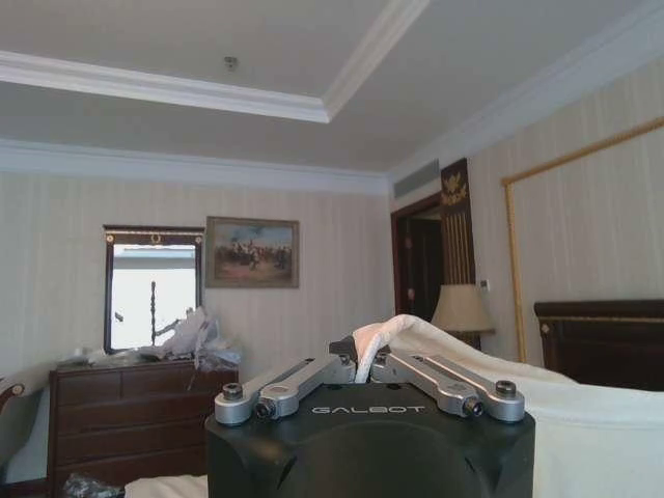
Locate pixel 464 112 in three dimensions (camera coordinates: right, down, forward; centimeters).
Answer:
(89.7, -97.9, 281.7)

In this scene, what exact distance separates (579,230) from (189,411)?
2.665 m

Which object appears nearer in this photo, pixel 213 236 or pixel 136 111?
pixel 136 111

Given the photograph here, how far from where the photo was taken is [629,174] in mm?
1936

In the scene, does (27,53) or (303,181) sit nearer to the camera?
(27,53)

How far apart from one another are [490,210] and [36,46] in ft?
9.238

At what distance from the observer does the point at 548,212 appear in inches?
92.60

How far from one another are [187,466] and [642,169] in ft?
10.317

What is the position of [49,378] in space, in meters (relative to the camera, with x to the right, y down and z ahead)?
(-1.777, 0.772, 2.531)

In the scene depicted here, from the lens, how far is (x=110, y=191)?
3225 millimetres

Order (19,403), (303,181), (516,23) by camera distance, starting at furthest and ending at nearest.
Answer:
(303,181)
(19,403)
(516,23)

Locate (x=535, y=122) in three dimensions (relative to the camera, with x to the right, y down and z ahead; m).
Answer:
(1.210, -0.790, 2.446)

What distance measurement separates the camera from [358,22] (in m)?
2.039

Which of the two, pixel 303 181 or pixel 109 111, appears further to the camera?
pixel 303 181

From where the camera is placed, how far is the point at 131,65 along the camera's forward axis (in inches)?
91.50

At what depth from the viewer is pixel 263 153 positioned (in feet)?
11.264

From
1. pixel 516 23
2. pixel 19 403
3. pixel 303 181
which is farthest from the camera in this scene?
pixel 303 181

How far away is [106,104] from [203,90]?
23.65 inches

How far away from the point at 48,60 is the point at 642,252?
10.486 feet

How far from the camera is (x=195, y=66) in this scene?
2.373m

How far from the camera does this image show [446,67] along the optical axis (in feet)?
7.428

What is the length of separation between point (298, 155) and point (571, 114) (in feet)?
6.772

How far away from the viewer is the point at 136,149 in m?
3.248
